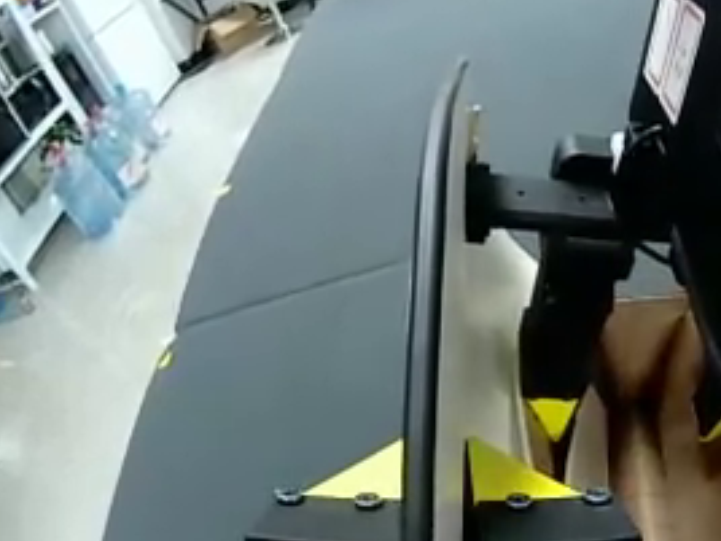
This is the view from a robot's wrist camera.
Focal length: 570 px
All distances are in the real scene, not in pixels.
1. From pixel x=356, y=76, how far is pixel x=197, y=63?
Straight-line distance, pixel x=356, y=76 to pixel x=197, y=63: 15.1 feet.
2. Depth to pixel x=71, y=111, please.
The camera depth at pixel x=71, y=111 is 11.1 feet.
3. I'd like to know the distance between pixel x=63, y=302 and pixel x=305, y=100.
The direct distance between pixel x=63, y=302 and pixel x=305, y=100 works out to 7.9 feet.
